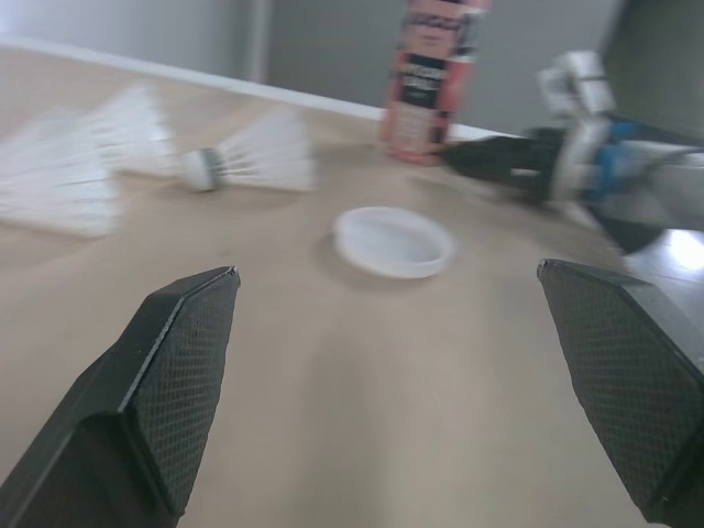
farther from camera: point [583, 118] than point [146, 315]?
Yes
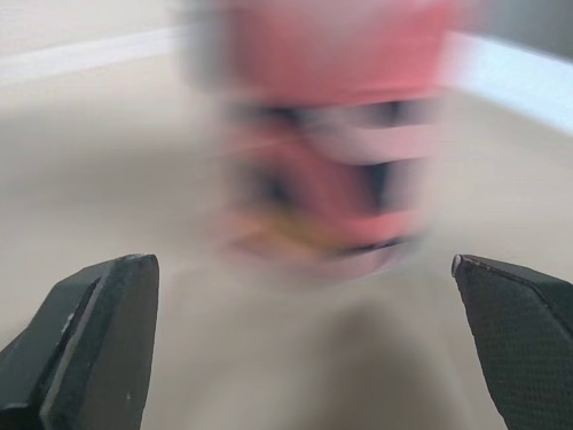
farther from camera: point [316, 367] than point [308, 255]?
No
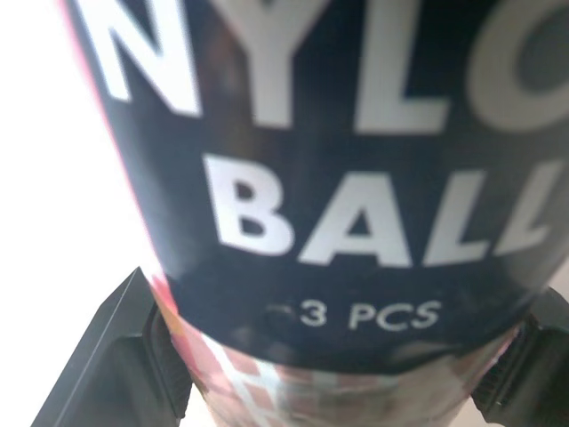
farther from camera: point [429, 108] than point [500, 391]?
No
